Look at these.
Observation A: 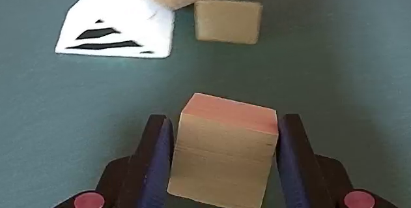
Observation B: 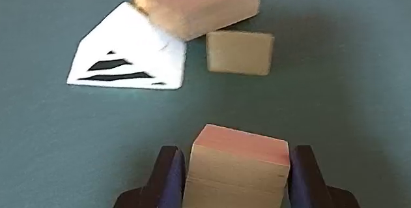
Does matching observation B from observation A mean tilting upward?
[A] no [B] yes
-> [B]
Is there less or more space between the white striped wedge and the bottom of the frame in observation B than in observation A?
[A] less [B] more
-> [A]
